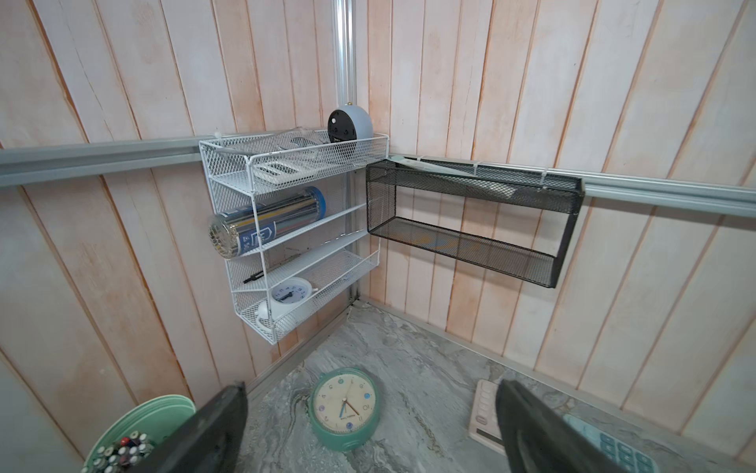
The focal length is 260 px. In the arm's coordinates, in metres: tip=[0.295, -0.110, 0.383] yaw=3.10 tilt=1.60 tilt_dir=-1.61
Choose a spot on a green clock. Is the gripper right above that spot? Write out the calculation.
Green clock: at (345, 409)
Spot straight below the gripper: below the picture
Gap right in the picture ≈ -0.040 m
Gap up in the picture ≈ 0.223 m
Picture right, in the arm's axes = (cos(yaw), sin(yaw)) = (cos(3.10), sin(3.10)) = (-0.999, 0.042)
Picture up, in the arm's axes = (-sin(yaw), cos(yaw)) = (-0.042, -0.999)
Move = gap right × picture right + gap up × picture up = -0.040 × (-0.999, 0.042) + 0.223 × (-0.042, -0.999) = (0.031, -0.224) m
Target = tip + move = (0.295, -0.110) + (0.031, -0.224) = (0.326, -0.334) m
Length of the move = √(0.031² + (-0.224)²) = 0.226 m
Lined up (within 0.02 m)? 0.226 ≥ 0.02, so no
